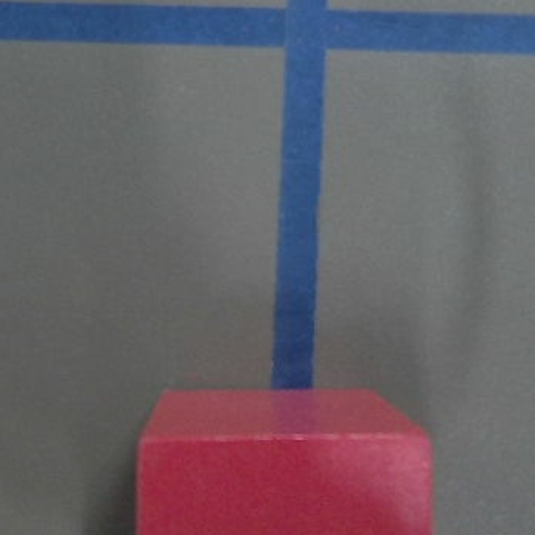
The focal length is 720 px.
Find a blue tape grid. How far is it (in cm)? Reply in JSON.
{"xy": [305, 28], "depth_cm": 18.1}
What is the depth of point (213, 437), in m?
0.13
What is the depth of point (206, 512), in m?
0.12
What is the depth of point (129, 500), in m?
0.17
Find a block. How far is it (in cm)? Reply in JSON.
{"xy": [260, 479], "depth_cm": 12.5}
